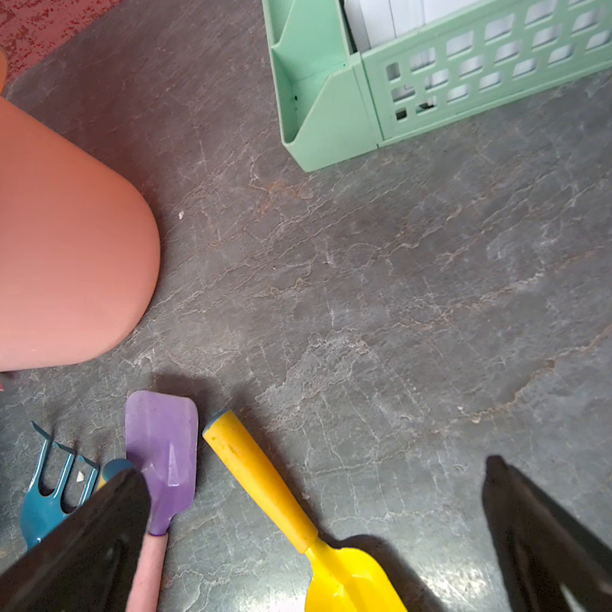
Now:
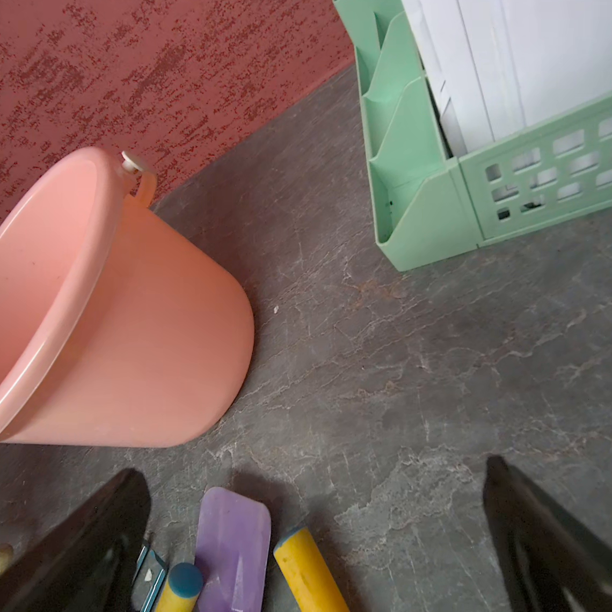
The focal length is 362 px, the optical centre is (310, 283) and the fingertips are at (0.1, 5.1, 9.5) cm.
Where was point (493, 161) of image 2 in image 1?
[393, 60]
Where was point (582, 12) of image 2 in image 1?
out of view
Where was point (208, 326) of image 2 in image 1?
[105, 238]
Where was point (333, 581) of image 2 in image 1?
[257, 447]
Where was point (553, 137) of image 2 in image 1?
[447, 37]
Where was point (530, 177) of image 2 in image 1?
[425, 78]
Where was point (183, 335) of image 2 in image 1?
[78, 249]
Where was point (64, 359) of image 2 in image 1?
out of view
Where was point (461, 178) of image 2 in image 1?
[364, 76]
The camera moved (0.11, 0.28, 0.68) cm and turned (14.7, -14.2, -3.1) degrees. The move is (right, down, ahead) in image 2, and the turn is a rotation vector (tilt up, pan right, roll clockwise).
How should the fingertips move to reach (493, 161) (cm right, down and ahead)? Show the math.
Same point in image 1: (393, 60)
Lens distortion: small
Corrected for the turn = (393, 60) rotated by (-14.7, 14.2, 3.1) degrees = (489, 166)
Disparity in y = 166 - 161 = 5 px, too small to triangulate
Depth ≈ 20.4 cm
Right of the camera ≈ 10.3 cm
Down from the camera ≈ -6.4 cm
Offset = (right, down, depth) - fingertips = (10.3, -6.4, 20.4) - (0.1, 5.1, 9.5) = (10.2, -11.5, 10.9) cm
Would closing now pinch that exact spot? no
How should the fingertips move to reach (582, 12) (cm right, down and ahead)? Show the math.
Same point in image 1: out of view, so can't triangulate
Depth ≈ 17.4 cm
Right of the camera ≈ 13.1 cm
Down from the camera ≈ -12.2 cm
Offset = (right, down, depth) - fingertips = (13.1, -12.2, 17.4) - (0.1, 5.1, 9.5) = (13.0, -17.3, 7.9) cm
Would closing now pinch that exact spot? no
